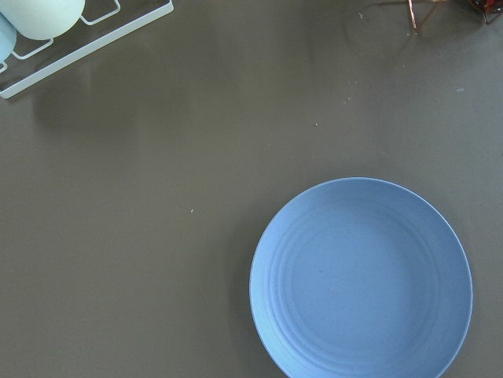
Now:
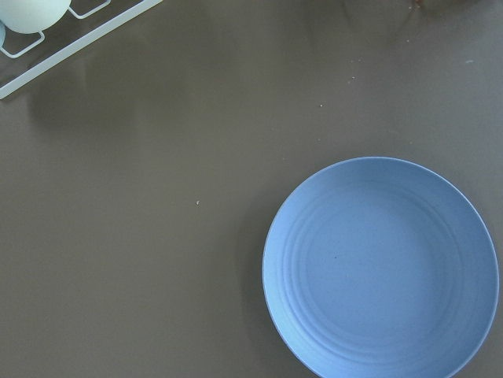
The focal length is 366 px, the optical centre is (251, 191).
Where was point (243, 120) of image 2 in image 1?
[240, 133]
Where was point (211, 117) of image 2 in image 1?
[210, 129]
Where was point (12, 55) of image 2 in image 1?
[20, 57]
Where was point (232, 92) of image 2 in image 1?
[231, 106]
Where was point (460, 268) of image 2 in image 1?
[438, 289]
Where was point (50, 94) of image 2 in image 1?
[55, 96]
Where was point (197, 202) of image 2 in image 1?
[192, 210]
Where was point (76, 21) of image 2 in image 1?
[86, 28]
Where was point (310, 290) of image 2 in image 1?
[295, 301]
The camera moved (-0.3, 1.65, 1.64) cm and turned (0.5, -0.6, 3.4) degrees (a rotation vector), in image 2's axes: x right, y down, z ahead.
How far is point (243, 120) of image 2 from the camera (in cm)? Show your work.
Same point in image 1: (240, 133)
Lens distortion: small
Corrected for the turn = (240, 133) rotated by (-0.5, 0.6, -3.4) degrees = (241, 137)
Parallax in y = 137 − 120 = 17 px
Pixels from centre = 137 − 191 = -54 px
Depth = (focal length × move down − pixels from centre × move ahead) / parallax = (366 × 1.65 − (-54) × 1.64) / 17 = (603.9 − (-88.56)) / 17 = 692.46 / 17 = 40.7 cm
